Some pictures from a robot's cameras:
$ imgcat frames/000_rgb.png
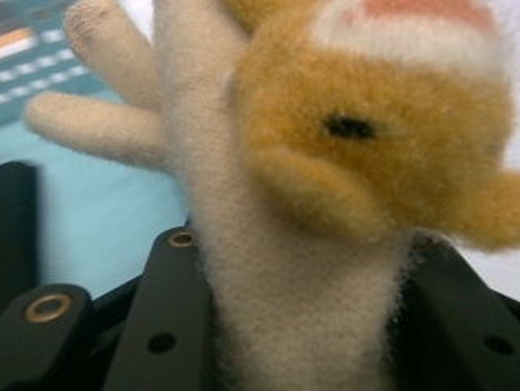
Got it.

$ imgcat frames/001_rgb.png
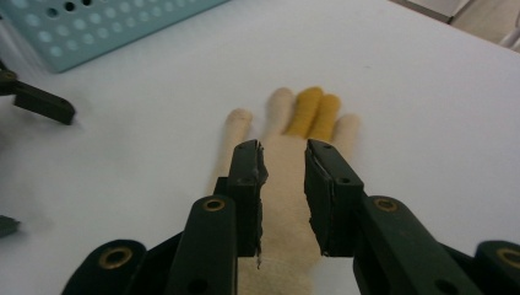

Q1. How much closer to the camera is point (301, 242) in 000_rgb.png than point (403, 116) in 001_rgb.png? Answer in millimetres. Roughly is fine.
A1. 170 mm

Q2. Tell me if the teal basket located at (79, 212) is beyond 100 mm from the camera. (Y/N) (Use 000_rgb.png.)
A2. Y

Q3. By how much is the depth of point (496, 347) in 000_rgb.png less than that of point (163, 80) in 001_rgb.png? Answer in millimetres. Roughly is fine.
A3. 203 mm

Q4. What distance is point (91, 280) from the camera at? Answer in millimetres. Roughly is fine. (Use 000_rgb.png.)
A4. ~227 mm

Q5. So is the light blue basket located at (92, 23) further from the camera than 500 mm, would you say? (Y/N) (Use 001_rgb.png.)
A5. N

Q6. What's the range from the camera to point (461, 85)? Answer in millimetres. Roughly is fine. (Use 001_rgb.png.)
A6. ~257 mm

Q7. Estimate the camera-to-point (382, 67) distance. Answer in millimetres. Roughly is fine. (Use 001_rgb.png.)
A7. ~271 mm

